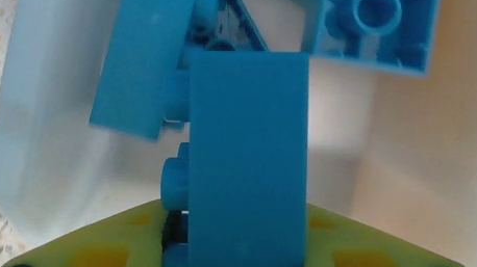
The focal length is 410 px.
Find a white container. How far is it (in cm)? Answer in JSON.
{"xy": [462, 194], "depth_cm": 10.3}
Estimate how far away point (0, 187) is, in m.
0.09
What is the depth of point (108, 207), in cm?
16.5
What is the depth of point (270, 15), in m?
0.16
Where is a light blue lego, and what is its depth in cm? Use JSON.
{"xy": [243, 166], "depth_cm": 6.7}
